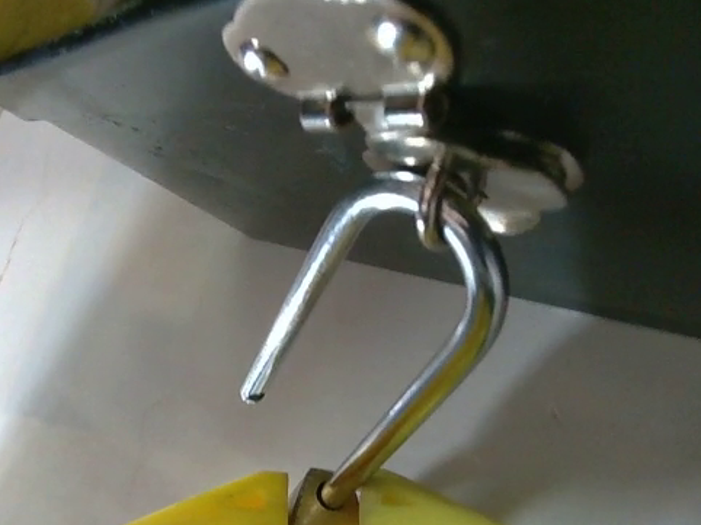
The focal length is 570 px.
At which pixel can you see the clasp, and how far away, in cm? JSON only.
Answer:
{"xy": [345, 50], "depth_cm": 5.2}

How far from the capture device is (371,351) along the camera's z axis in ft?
0.425

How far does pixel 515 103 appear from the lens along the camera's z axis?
5.3cm

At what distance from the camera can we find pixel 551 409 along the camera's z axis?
0.100 meters

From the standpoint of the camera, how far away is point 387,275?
0.443ft

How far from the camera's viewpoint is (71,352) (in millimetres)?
226

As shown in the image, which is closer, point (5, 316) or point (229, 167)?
point (229, 167)

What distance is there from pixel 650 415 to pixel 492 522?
37 mm

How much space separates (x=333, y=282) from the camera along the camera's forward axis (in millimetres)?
145

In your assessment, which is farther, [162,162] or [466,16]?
[162,162]

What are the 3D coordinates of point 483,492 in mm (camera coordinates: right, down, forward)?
(24, 41, 102)

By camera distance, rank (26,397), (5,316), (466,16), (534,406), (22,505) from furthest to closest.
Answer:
(5,316)
(26,397)
(22,505)
(534,406)
(466,16)

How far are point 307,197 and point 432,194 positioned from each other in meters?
0.050

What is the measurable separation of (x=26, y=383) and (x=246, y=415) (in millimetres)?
152

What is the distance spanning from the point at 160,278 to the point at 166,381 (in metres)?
0.043

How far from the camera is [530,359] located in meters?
0.106

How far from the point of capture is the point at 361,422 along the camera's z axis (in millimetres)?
124

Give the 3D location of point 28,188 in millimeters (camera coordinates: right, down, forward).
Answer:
(-204, -47, 349)
